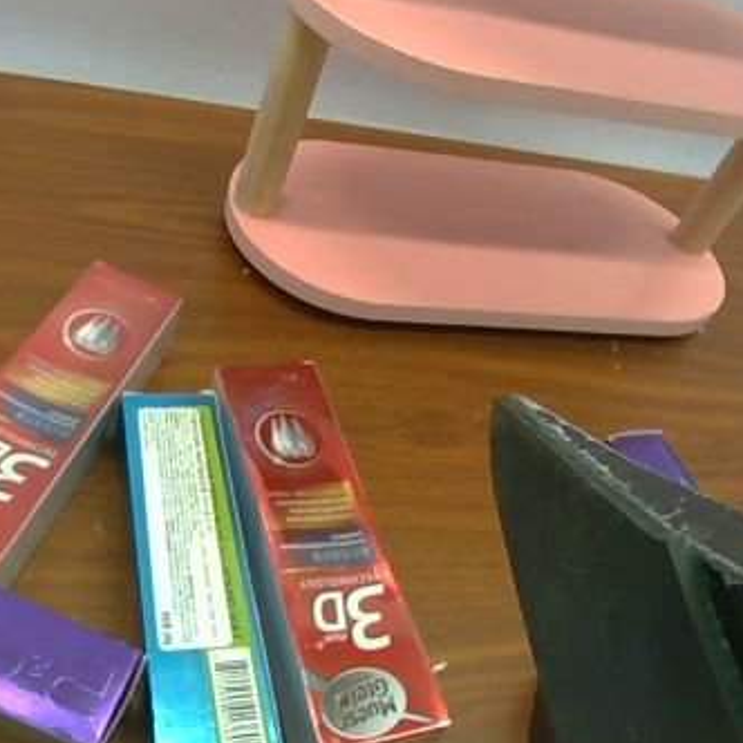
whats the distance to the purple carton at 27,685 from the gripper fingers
approximately 21.9 centimetres
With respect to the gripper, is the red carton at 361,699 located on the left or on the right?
right
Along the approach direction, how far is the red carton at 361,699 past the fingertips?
approximately 2.2 centimetres
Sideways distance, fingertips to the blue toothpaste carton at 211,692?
1.9 centimetres left
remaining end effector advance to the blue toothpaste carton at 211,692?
approximately 2.1 centimetres
